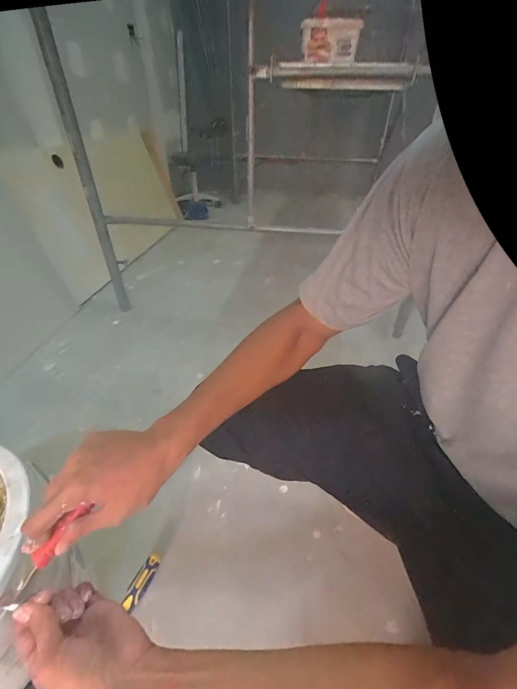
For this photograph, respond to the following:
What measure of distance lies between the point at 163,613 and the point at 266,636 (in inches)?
7.35

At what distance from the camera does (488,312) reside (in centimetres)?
25.3

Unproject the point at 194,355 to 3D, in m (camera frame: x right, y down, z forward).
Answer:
(-0.252, 0.044, 1.190)

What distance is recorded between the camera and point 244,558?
0.632 metres

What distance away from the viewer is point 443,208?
0.796 ft

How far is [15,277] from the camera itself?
117.1cm

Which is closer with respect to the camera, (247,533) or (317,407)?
(317,407)

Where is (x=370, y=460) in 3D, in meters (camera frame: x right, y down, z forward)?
(0.154, 0.160, 0.418)

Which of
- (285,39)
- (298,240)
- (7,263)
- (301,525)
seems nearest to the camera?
(301,525)

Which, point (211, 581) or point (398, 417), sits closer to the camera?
point (398, 417)

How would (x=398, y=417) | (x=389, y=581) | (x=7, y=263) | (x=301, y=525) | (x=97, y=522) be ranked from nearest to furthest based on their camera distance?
1. (x=97, y=522)
2. (x=398, y=417)
3. (x=389, y=581)
4. (x=301, y=525)
5. (x=7, y=263)

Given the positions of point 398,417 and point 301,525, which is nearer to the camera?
point 398,417

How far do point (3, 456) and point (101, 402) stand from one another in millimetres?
685

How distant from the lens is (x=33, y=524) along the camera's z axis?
279 millimetres

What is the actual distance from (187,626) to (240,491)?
0.830 ft

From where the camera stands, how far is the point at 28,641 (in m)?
0.285

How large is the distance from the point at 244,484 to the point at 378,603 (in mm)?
343

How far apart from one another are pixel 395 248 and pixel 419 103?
4.032 ft

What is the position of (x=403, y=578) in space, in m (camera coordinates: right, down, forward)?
(0.280, 0.452, 0.588)

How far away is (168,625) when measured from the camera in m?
0.535

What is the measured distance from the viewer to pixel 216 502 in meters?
0.705

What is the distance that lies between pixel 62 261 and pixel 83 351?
45.5 centimetres

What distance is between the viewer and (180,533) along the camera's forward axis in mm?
644
